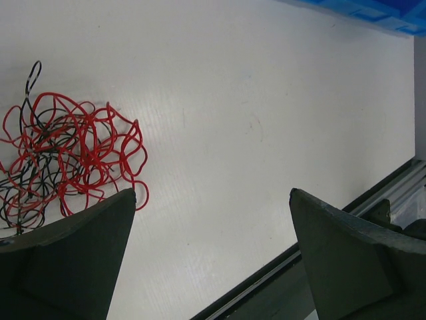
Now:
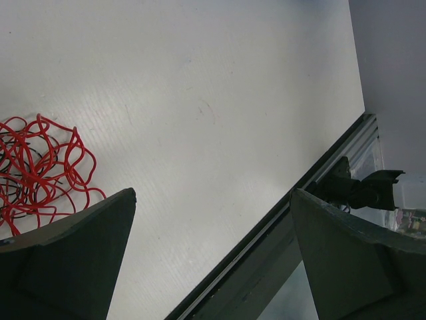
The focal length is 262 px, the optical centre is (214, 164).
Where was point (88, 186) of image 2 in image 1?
[135, 178]
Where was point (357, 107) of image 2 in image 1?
[407, 150]
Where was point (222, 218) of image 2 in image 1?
[252, 237]
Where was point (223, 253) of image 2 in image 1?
[247, 273]
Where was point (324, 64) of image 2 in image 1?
[379, 101]
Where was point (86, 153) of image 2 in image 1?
[140, 147]
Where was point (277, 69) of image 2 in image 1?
[332, 98]
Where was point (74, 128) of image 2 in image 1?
[136, 121]
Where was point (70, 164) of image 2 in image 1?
[125, 154]
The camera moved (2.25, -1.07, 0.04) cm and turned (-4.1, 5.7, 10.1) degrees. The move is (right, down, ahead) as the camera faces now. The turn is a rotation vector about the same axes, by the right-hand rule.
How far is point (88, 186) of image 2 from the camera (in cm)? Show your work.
Same point in image 1: (135, 178)
Lens distortion: small
Corrected for the turn = (135, 178) rotated by (4.1, -5.7, -10.1) degrees = (108, 176)
Shift in x = 108 - 88 = 20 px
Pixels from centre = 108 - 214 = -106 px
Depth = (focal length * move right - pixels from centre * move ahead) / shift = (262 * 2.25 - (-106) * 0.04) / 20 = (589.5 - (-4.24)) / 20 = 593.74 / 20 = 29.7 cm
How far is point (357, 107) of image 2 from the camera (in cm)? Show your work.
Same point in image 1: (407, 150)
Lens distortion: small
Corrected for the turn = (407, 150) rotated by (4.1, -5.7, -10.1) degrees = (365, 103)
Shift in x = 365 - 357 = 8 px, too small to triangulate
Depth ~ 68.3 cm
